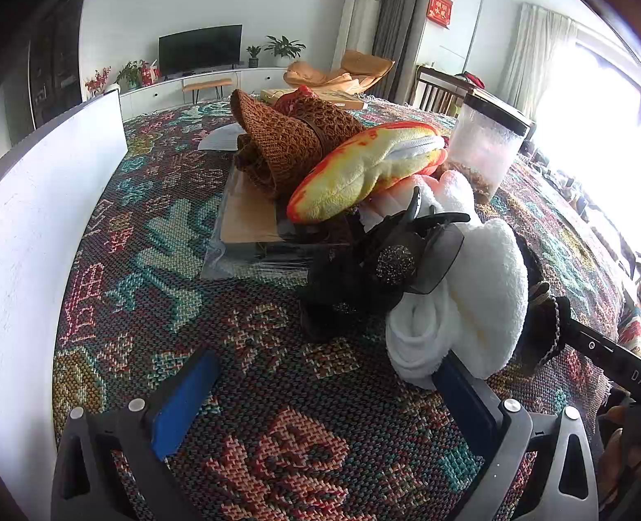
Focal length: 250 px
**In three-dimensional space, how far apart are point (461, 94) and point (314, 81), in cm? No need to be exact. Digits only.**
126

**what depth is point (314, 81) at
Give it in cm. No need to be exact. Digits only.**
160

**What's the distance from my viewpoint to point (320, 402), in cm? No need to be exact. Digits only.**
10

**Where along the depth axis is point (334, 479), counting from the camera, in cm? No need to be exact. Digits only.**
8

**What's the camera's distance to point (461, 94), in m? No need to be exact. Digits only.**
1.60

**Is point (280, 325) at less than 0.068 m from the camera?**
no

